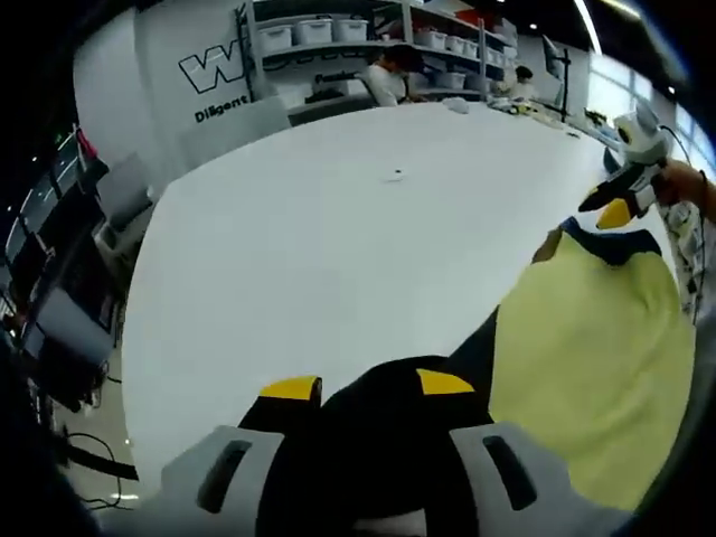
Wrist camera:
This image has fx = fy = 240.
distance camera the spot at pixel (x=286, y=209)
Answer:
12.2in
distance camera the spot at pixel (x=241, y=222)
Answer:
12.0in
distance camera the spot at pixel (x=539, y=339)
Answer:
5.8in
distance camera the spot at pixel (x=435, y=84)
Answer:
100.2in
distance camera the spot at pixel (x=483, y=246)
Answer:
9.0in
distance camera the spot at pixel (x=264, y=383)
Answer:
6.0in
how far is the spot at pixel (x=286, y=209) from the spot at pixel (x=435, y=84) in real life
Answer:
141.1in
